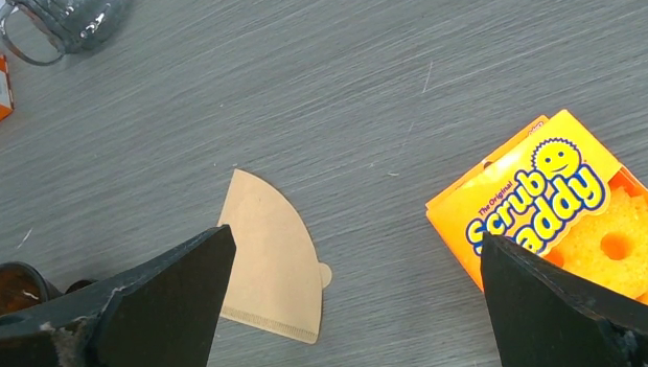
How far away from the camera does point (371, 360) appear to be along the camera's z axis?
30.3 centimetres

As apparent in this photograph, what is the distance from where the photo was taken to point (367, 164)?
13.64 inches

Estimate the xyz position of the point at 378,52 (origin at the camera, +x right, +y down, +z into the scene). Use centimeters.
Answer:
(4.6, -10.8, 37.2)

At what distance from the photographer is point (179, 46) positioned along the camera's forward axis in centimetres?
47.6

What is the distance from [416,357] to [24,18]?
2.106 ft

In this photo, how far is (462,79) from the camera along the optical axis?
1.095 ft

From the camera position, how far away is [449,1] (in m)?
0.358

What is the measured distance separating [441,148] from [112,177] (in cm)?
32.3

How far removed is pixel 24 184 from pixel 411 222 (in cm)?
43.3

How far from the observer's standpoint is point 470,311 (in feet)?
0.933

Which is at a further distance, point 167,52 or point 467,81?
point 167,52

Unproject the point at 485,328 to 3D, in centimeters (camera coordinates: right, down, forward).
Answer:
(10.3, 9.2, 27.8)

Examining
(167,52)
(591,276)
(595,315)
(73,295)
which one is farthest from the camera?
(167,52)

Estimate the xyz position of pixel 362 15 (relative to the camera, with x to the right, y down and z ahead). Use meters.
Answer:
(0.033, -0.145, 0.390)

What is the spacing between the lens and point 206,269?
0.130 m

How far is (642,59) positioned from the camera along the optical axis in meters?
0.283

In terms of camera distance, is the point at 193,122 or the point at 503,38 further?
the point at 193,122

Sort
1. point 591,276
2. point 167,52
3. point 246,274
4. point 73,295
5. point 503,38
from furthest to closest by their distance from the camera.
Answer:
1. point 167,52
2. point 246,274
3. point 503,38
4. point 591,276
5. point 73,295

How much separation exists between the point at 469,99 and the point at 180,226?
0.870 ft

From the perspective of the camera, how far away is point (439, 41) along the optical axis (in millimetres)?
351

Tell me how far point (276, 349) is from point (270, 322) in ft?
0.067

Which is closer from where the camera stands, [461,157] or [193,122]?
[461,157]

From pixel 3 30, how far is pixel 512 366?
0.566 metres
